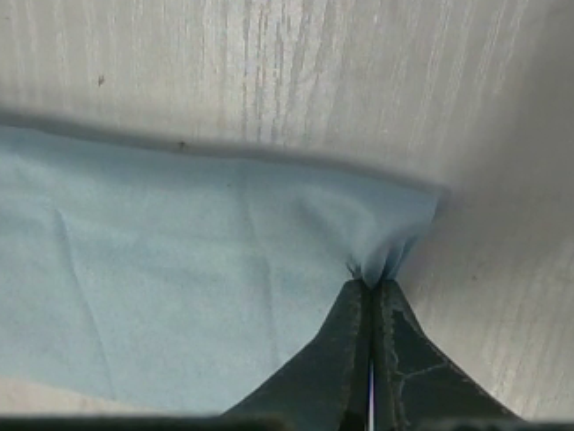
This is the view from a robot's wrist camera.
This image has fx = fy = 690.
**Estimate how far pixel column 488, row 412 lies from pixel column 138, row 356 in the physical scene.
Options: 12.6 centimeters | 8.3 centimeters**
12.6 centimeters

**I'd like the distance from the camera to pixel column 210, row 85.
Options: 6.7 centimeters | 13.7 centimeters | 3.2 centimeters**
13.7 centimeters

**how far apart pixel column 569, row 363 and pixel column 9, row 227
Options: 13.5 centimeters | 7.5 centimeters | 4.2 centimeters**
13.5 centimeters

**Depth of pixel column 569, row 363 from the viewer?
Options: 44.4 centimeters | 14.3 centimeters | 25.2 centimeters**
14.3 centimeters

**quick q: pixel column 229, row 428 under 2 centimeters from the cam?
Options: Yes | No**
No

